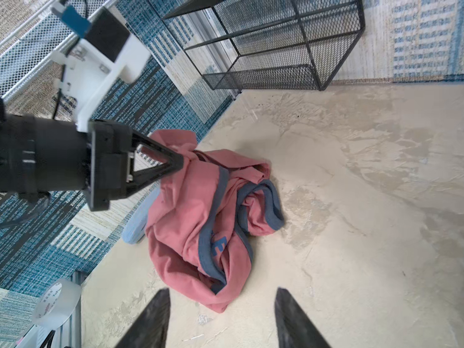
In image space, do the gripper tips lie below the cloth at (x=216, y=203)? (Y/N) Y
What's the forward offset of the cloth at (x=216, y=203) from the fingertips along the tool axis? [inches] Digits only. 7.2
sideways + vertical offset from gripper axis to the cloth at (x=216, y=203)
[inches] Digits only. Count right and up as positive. (-0.2, -2.5)
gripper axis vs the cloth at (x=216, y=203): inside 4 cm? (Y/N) N
